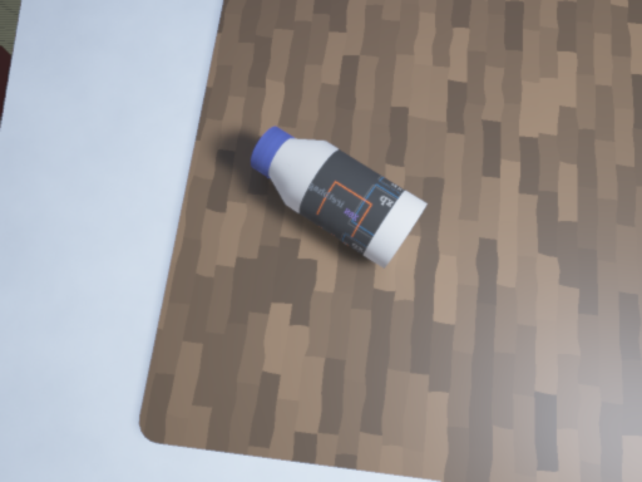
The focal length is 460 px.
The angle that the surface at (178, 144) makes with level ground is 0°.
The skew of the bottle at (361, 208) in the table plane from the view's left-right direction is 34°.
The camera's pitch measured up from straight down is 14°.
